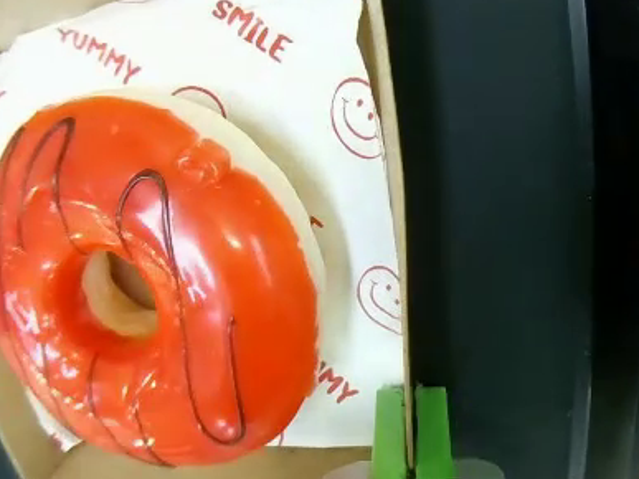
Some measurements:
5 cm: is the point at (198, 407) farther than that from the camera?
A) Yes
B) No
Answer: A
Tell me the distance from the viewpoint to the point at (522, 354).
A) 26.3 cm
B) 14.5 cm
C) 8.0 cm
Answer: B
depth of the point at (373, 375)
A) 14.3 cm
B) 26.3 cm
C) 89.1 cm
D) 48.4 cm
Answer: A
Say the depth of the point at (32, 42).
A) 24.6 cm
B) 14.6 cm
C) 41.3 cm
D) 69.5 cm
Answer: B
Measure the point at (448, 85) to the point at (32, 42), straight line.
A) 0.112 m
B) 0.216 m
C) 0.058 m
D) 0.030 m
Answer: A
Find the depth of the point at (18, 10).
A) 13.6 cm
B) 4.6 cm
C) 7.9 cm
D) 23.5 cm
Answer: A
